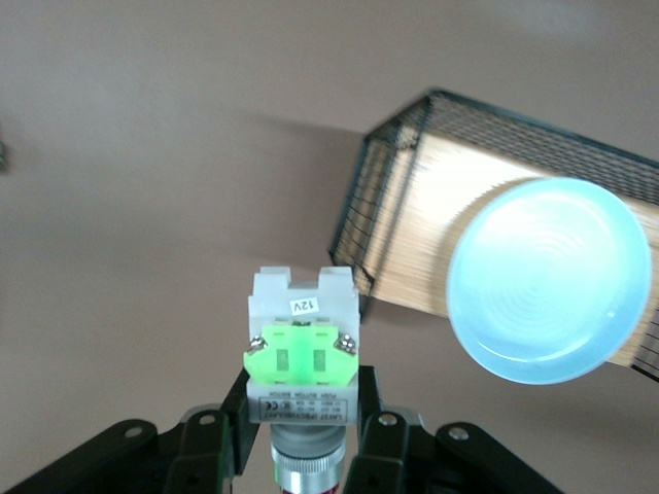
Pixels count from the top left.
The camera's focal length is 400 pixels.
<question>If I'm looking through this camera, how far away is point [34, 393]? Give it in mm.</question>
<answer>516 millimetres.</answer>
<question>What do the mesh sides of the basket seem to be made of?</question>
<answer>Dark metal wire</answer>
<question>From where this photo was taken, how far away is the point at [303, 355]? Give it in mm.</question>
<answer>Approximately 131 millimetres.</answer>
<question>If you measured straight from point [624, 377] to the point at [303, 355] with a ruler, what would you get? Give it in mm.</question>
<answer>627 millimetres or so.</answer>
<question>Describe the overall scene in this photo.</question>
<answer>The camera looks down on a plain, brownish-grey surface, with black gripper parts at the bottom edge. Between them is a light grey device with a bright green section, and to the right a round dish rests on a dark-framed basket.</answer>
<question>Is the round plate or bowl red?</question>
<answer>No, it is light blue.</answer>
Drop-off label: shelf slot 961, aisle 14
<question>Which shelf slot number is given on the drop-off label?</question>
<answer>The shelf slot number is 961.</answer>
